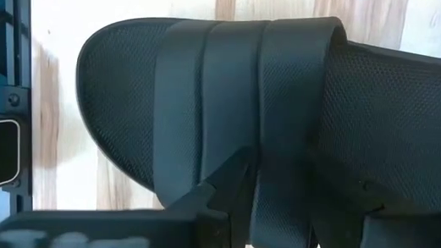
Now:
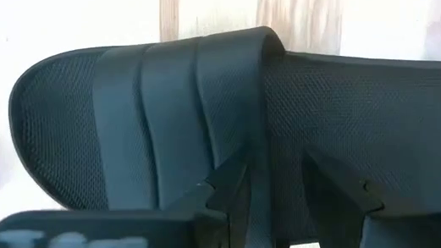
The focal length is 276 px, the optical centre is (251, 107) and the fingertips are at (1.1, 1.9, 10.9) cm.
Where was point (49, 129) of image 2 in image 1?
[111, 97]
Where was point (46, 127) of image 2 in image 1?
[109, 95]
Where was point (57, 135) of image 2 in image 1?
[117, 104]
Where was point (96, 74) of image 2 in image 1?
[160, 47]
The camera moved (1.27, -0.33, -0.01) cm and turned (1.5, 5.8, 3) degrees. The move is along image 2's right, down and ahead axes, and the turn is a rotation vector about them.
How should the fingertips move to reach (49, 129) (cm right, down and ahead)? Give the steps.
In image 1: (111, 97)
Lens distortion: small
Corrected for the turn = (111, 97) rotated by (-1.5, -5.8, -3) degrees = (74, 112)
Parallax in x = 74 − 49 = 25 px
Pixels from centre = 74 − 251 = -177 px
Depth = (focal length × move right − pixels from centre × move ahead) / parallax = (276 × 1.27 − (-177) × (-0.01)) / 25 = (350.52 − 1.77) / 25 = 348.75 / 25 = 13.9 cm
Right of the camera ≈ -10.3 cm
Down from the camera ≈ 1.2 cm
Offset = (right, down, depth) − fingertips = (-10.3, 1.2, 13.9) − (1.1, 1.9, 10.9) = (-11.4, -0.7, 3.0) cm
Is that point where the fingertips would close? no
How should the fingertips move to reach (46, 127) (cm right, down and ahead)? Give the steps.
In image 1: (109, 95)
Lens distortion: small
Corrected for the turn = (109, 95) rotated by (-1.5, -5.8, -3) degrees = (71, 110)
Parallax in x = 71 − 46 = 25 px
Pixels from centre = 71 − 251 = -180 px
Depth = (focal length × move right − pixels from centre × move ahead) / parallax = (276 × 1.27 − (-180) × (-0.01)) / 25 = (350.52 − 1.8) / 25 = 348.72 / 25 = 13.9 cm
Right of the camera = (x − centre x) × depth / focal length = (46 − 251) × 13.9 / 276 = -10.3 cm
Down from the camera = (y − centre y) × depth / focal length = (127 − 107) × 13.9 / 276 = 1.0 cm
Offset = (right, down, depth) − fingertips = (-10.3, 1.0, 13.9) − (1.1, 1.9, 10.9) = (-11.4, -0.9, 3.0) cm
Is that point where the fingertips would close? no
